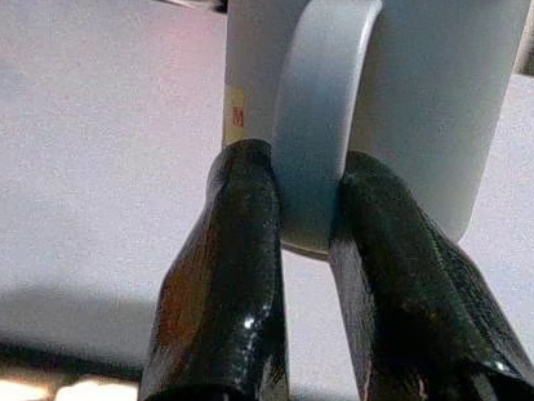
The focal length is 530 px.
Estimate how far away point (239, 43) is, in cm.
12.8
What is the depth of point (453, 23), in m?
0.10
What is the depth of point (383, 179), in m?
0.09
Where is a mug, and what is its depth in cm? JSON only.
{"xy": [321, 92], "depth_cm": 8.6}
